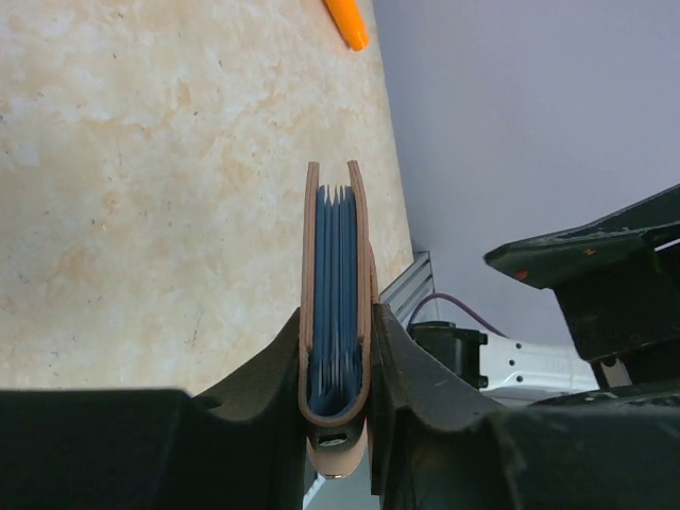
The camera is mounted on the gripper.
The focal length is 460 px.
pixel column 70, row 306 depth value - 278 mm
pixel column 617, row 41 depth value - 605 mm
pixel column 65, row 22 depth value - 282 mm
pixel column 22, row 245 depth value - 256 mm
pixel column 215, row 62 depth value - 394 mm
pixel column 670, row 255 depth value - 210 mm
